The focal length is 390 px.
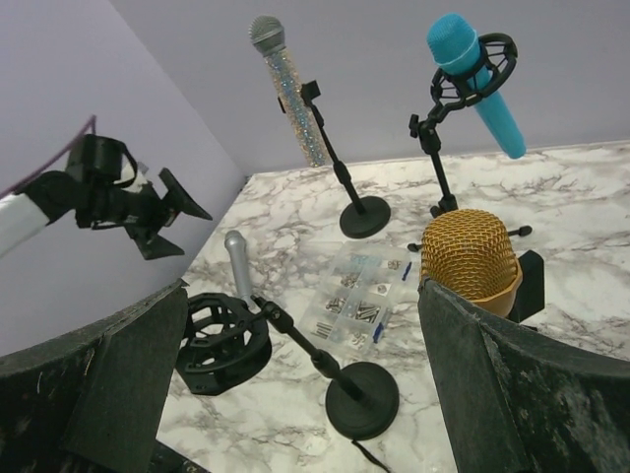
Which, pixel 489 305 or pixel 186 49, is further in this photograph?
pixel 186 49

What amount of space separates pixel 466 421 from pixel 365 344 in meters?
0.527

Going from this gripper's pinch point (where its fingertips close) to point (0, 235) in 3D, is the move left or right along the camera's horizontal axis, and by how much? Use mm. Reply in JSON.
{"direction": "left", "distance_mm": 379}

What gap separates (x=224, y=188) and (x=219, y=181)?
28 millimetres

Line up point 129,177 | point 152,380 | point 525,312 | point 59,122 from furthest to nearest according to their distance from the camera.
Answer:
1. point 59,122
2. point 129,177
3. point 525,312
4. point 152,380

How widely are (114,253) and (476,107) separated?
0.795 meters

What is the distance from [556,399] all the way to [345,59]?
79.7 cm

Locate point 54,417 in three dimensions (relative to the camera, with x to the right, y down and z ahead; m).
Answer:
(-0.051, 0.035, 0.074)

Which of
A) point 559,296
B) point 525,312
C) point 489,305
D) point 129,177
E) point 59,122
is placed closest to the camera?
point 489,305

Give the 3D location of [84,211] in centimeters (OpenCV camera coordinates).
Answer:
(-33.7, -3.9, 55.4)

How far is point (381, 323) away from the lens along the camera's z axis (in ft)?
1.947

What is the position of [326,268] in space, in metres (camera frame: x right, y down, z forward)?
(0.017, 0.059, 0.769)

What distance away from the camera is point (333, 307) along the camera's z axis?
68.9cm

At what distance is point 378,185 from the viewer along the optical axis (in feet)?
2.842

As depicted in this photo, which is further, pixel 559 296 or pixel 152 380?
pixel 559 296

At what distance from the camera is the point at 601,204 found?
59.7 centimetres

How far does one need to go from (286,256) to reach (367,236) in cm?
18.6

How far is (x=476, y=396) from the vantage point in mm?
96

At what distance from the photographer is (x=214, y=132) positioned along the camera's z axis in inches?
43.23

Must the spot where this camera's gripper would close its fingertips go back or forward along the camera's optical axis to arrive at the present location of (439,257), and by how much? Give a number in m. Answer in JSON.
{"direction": "forward", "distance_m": 0.034}

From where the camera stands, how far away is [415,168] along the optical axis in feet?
2.792

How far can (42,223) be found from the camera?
19.65 inches

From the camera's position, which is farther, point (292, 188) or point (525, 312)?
point (292, 188)

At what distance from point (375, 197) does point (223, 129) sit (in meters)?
0.506

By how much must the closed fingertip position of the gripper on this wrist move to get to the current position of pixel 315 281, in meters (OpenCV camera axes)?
(0.002, 0.064, 0.608)

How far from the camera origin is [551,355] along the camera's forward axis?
7.6 cm

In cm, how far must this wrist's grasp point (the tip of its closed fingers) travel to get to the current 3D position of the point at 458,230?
8.4
